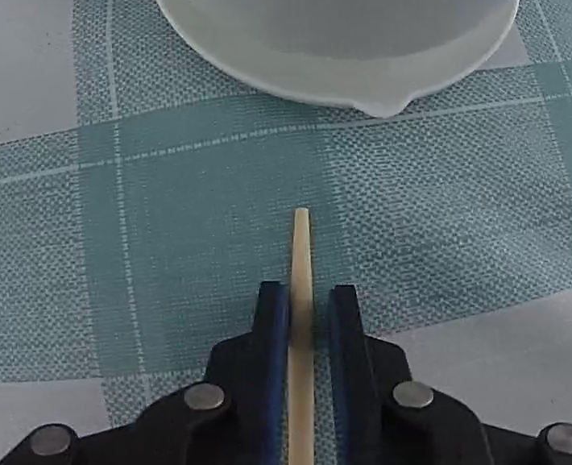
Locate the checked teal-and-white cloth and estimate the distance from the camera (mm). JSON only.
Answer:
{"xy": [0, 195], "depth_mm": 130}

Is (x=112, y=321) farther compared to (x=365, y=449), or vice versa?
(x=112, y=321)

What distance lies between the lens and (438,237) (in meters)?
0.130

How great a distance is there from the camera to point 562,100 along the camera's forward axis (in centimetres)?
13.8

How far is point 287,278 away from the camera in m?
0.129

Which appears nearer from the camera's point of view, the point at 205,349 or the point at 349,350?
the point at 349,350

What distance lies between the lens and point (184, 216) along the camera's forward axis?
5.15 inches

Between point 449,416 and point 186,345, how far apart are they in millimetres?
74

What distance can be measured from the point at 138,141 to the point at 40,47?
0.049m

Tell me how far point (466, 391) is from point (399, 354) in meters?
0.044

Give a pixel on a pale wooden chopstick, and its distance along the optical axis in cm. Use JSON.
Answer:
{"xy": [302, 251], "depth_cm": 12.8}

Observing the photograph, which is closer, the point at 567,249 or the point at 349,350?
the point at 349,350

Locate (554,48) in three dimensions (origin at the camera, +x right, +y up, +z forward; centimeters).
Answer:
(9.0, 6.0, 14.1)

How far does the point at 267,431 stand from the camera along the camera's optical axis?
0.250ft

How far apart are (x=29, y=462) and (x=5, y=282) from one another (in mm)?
78

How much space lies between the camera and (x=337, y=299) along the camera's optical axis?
0.112m

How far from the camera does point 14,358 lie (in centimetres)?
12.3

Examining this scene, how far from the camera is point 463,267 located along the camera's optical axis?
0.424 ft

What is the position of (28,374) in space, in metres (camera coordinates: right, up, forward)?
(-0.072, -0.041, 0.123)
